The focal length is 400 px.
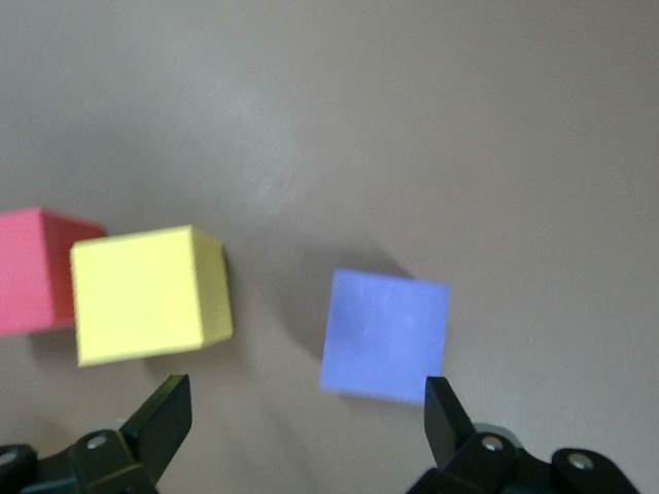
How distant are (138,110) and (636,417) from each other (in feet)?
1.274

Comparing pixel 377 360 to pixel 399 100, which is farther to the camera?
pixel 399 100

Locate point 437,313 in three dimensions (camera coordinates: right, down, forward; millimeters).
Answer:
(53, 31, 202)

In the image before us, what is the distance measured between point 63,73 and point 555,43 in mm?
345

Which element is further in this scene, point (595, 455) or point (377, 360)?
point (377, 360)

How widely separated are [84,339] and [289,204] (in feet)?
0.459

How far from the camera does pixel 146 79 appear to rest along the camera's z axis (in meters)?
0.275

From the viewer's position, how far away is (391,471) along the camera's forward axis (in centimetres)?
25.1

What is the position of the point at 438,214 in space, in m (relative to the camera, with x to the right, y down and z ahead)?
(0.070, -0.025, 0.267)

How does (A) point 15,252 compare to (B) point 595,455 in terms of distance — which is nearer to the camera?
(B) point 595,455

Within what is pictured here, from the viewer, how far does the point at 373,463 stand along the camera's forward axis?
0.252 m

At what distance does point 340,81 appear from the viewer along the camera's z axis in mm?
275

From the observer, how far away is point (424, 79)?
0.904ft

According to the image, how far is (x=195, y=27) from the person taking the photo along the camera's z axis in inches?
10.96

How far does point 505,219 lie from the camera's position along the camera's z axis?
0.267 m

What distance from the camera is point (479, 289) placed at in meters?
0.262

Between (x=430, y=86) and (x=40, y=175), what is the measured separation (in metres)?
0.273
